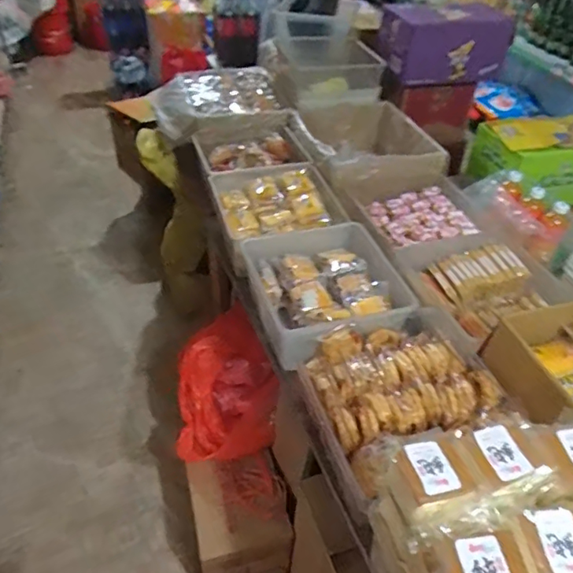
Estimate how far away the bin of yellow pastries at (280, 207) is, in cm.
136.5
